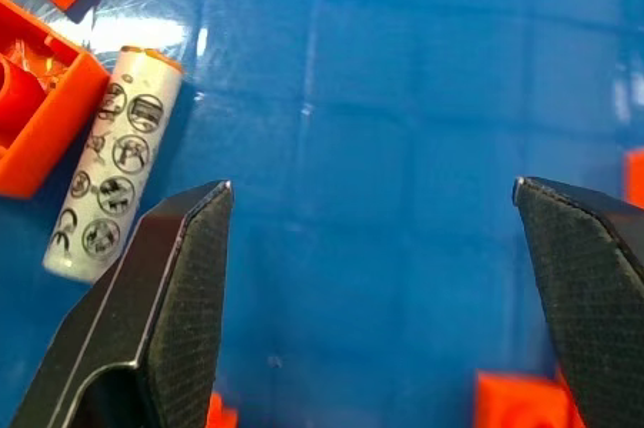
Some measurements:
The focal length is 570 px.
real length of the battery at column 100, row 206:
49 millimetres
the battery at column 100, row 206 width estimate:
14 millimetres
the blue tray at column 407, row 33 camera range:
135 millimetres
